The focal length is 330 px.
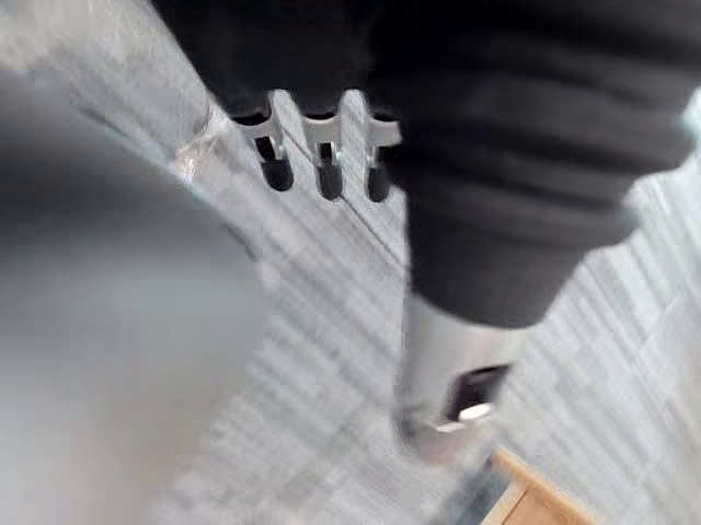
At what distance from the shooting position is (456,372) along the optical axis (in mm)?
87

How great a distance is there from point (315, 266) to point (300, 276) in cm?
3.2

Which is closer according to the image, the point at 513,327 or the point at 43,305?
the point at 513,327

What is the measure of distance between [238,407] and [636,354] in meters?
1.050

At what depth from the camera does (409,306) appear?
0.089m

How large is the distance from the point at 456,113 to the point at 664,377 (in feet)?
4.429

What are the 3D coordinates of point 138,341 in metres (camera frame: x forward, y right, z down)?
(0.137, -0.090, 0.028)

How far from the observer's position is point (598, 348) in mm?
856

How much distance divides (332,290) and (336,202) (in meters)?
0.155

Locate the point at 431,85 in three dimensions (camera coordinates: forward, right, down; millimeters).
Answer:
(42, 9, -24)

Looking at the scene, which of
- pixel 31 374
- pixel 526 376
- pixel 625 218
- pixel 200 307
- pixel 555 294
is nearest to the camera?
pixel 625 218

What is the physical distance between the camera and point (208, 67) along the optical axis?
0.198ft

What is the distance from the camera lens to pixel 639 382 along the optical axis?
0.931 m

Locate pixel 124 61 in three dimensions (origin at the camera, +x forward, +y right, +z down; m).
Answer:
(0.458, -0.323, -0.295)

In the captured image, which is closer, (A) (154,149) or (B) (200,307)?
(B) (200,307)

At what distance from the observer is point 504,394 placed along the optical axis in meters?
0.744

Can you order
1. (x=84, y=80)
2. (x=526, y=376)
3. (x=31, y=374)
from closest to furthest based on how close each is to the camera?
(x=31, y=374) < (x=84, y=80) < (x=526, y=376)

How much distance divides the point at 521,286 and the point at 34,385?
0.145m

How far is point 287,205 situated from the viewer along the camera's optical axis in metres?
0.551

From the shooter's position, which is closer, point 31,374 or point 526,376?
point 31,374

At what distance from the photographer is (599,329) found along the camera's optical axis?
0.852 meters

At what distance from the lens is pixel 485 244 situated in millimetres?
66

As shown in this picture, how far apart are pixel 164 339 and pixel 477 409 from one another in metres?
0.134
